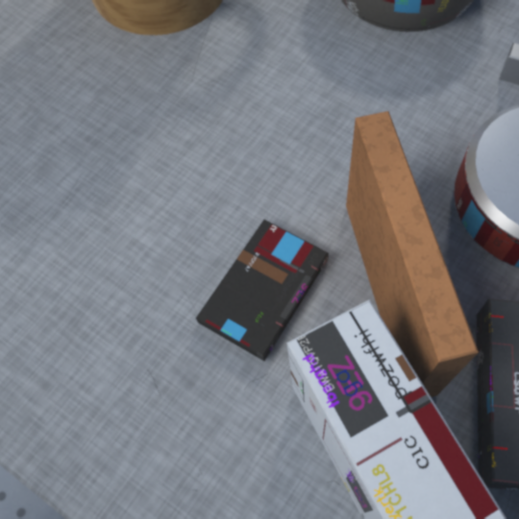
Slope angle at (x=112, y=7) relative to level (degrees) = 86
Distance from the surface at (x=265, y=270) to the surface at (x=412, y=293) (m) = 0.10
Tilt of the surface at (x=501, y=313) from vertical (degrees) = 90
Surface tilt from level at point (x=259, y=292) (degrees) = 0
